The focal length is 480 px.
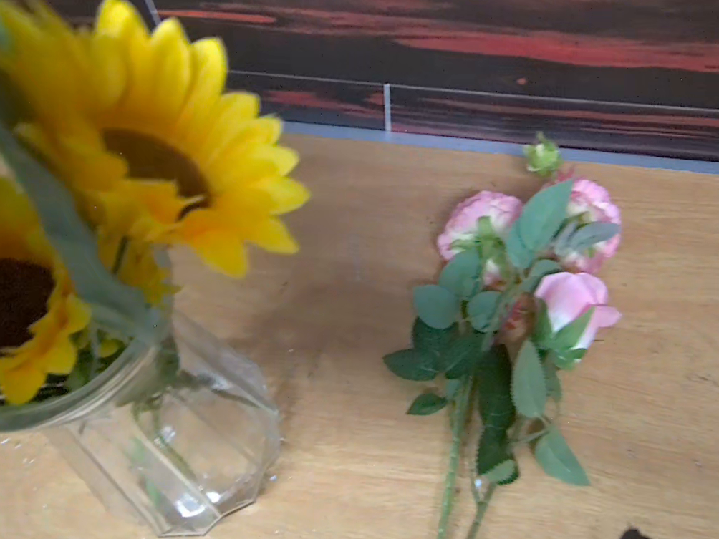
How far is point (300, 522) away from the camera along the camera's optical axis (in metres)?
0.309

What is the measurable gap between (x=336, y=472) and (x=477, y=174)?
0.295m

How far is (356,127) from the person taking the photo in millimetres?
543

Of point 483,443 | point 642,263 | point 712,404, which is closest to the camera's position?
point 483,443

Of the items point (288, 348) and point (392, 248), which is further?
point (392, 248)

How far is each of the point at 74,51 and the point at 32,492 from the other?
31.8 centimetres

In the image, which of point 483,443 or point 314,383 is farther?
point 314,383

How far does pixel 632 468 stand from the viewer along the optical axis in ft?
1.022

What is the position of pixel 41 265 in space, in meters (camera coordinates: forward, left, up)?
(0.177, 0.111, 0.001)

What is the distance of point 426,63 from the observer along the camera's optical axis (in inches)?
18.48

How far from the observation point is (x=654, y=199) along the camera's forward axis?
440mm

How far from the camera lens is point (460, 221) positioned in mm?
379

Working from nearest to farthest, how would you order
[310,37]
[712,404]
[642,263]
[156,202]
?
[156,202] → [712,404] → [642,263] → [310,37]

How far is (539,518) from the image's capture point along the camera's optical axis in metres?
0.299

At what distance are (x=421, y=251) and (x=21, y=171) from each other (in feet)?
1.138

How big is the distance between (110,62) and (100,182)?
0.038 m

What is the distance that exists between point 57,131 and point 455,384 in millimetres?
278

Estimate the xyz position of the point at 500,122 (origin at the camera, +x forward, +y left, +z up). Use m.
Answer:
(0.497, -0.148, 0.141)

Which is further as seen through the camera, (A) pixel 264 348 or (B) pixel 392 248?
(B) pixel 392 248

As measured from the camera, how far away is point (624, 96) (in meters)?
0.447

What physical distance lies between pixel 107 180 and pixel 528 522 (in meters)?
0.302

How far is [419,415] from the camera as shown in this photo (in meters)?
0.341

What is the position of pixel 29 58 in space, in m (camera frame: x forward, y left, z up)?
(0.120, 0.077, 0.046)
